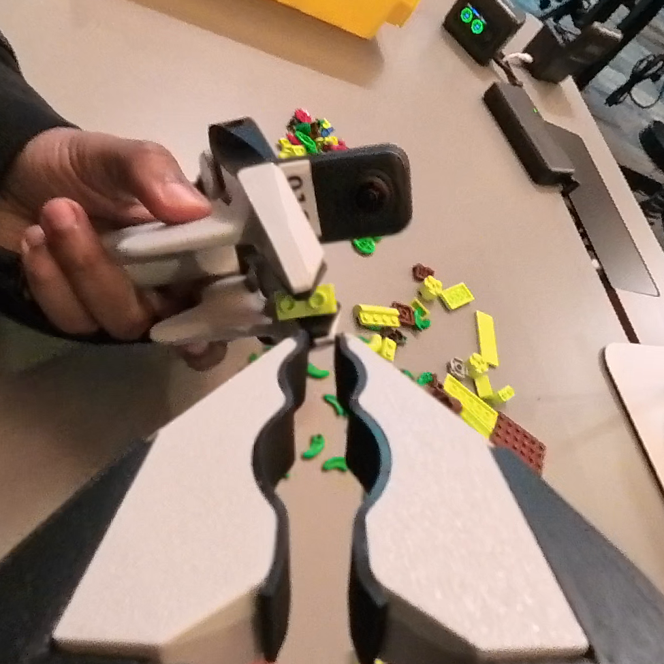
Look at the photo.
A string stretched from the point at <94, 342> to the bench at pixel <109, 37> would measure 0.262 m.
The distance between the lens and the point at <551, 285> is 0.537 m.
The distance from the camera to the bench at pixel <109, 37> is 0.399 m.
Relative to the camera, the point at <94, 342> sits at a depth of 0.243 m.
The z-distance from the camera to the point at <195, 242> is 0.174 m.
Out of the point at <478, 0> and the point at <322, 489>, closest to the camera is the point at <322, 489>.
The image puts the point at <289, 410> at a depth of 0.102 m.
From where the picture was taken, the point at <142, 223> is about 0.236 m away.
